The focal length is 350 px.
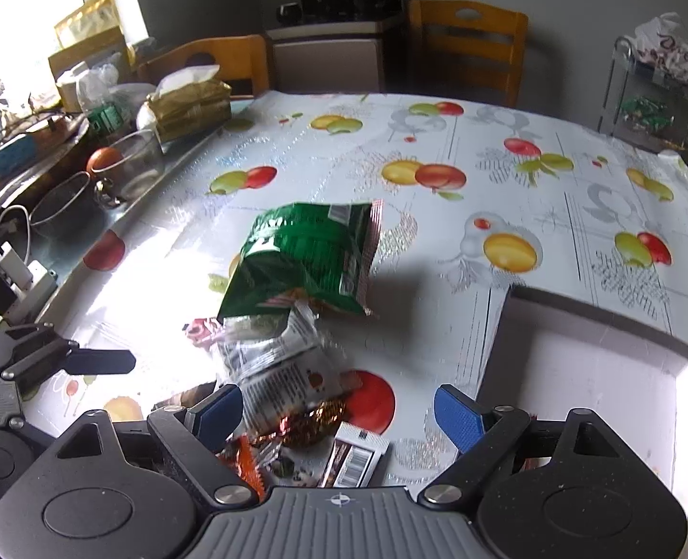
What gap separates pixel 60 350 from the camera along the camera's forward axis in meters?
0.170

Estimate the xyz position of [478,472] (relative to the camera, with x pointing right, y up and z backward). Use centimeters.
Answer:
(2.8, -3.9, -6.1)

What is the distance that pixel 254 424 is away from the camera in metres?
0.219

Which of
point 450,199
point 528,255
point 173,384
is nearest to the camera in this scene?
point 173,384

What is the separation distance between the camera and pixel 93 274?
13.61 inches

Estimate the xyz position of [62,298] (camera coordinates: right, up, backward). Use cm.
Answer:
(-31.9, -1.5, -31.1)

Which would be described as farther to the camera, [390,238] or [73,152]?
[73,152]

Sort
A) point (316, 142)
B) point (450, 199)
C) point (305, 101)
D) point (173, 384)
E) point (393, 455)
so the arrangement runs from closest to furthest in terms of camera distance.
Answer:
point (393, 455) → point (173, 384) → point (450, 199) → point (316, 142) → point (305, 101)

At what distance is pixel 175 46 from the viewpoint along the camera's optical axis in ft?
3.032

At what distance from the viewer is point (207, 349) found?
28.0 cm

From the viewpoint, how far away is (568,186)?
1.241 ft

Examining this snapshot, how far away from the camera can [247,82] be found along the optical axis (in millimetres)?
669

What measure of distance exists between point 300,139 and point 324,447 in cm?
43.7

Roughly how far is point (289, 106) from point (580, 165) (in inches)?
19.83

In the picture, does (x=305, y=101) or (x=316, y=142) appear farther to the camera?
(x=305, y=101)

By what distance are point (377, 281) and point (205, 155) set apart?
368 millimetres

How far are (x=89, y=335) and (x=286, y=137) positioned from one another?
0.394 metres

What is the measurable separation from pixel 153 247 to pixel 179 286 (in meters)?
0.086

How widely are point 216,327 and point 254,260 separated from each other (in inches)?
3.13

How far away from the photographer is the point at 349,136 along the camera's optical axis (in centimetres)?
49.6

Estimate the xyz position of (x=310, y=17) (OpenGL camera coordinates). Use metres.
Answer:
(-0.116, 0.957, -1.034)

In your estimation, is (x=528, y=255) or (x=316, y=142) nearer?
(x=528, y=255)

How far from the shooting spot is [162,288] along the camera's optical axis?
33.4 cm
